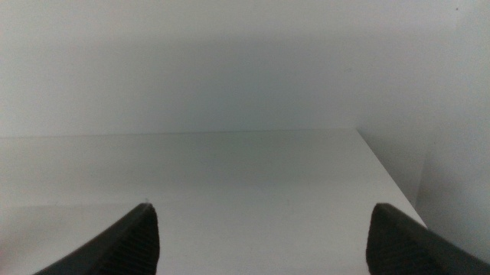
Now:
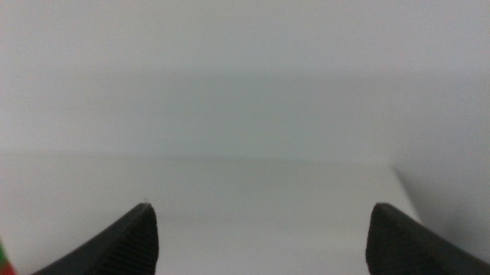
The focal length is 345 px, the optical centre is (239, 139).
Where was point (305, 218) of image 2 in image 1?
[273, 176]
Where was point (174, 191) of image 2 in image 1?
[141, 164]
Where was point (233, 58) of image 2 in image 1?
[193, 30]
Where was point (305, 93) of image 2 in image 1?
[266, 62]
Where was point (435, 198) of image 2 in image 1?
[396, 161]
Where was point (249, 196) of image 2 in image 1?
[217, 163]
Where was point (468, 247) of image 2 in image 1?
[432, 203]
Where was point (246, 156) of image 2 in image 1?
[214, 131]
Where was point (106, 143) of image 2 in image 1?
[69, 128]
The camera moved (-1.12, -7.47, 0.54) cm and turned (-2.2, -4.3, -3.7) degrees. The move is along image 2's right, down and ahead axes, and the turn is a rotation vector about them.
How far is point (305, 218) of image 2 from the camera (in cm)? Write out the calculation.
Match in image 1: (273, 176)
Lens distortion: small
Corrected for the turn = (273, 176) rotated by (2.2, 4.3, 3.7) degrees = (297, 166)
Disparity in y = 166 - 218 = -52 px
Pixels from centre = 166 - 139 = 27 px
Depth = (focal length * move down - pixels from centre * move ahead) / disparity = (345 * (-7.47) - 27 * 0.54) / (-52) = (-2577.15 - 14.58) / (-52) = -2591.73 / (-52) = 49.8 cm
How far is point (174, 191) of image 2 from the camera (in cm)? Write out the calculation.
Match in image 1: (141, 164)
Lens distortion: small
Corrected for the turn = (141, 164) rotated by (2.2, 4.3, 3.7) degrees = (168, 145)
Disparity in y = 145 - 191 = -46 px
Pixels from centre = 145 - 139 = 6 px
Depth = (focal length * move down - pixels from centre * move ahead) / disparity = (345 * (-7.47) - 6 * 0.54) / (-46) = (-2577.15 - 3.24) / (-46) = -2580.39 / (-46) = 56.1 cm
